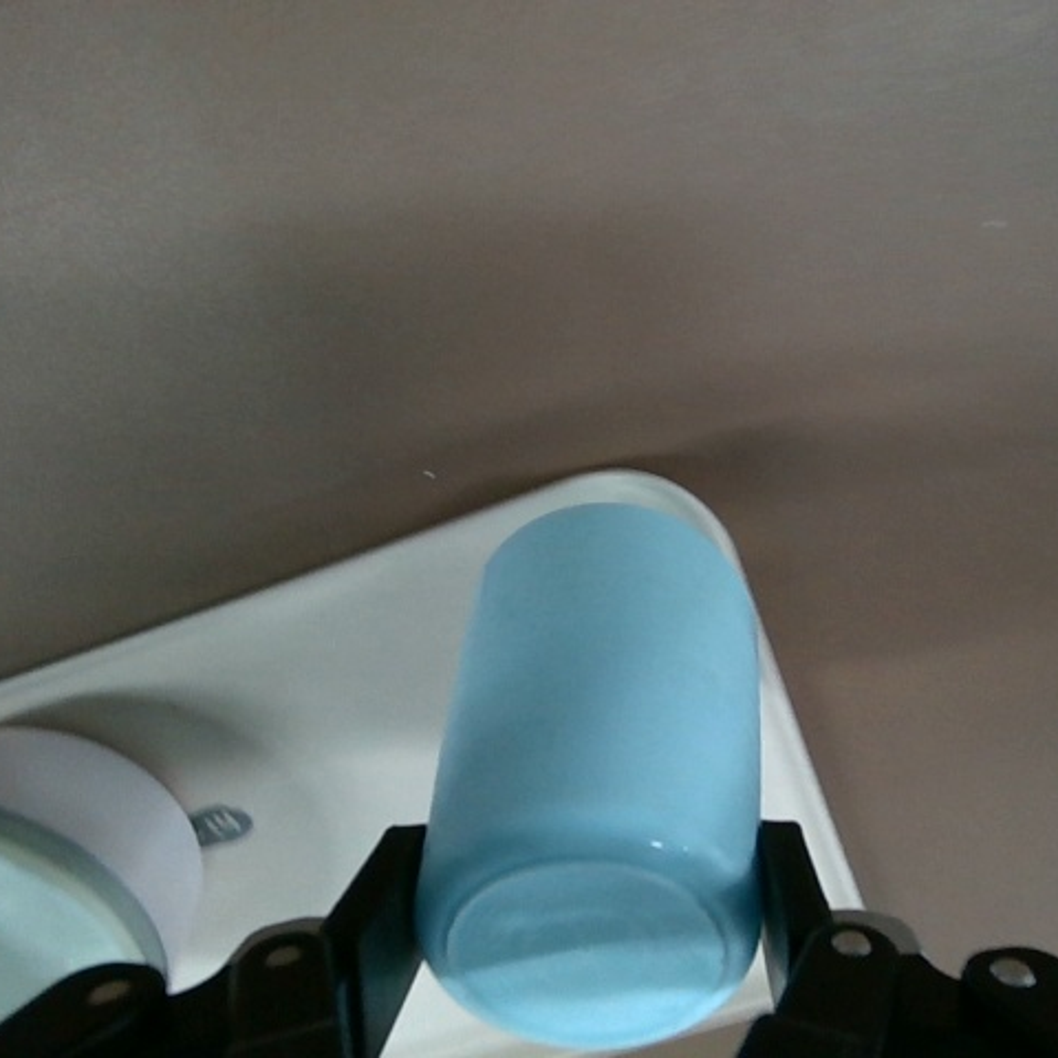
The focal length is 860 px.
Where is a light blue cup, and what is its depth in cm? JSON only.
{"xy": [589, 891], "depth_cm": 12.7}
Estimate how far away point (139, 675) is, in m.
0.271
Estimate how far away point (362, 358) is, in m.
0.235
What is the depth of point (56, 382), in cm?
23.6
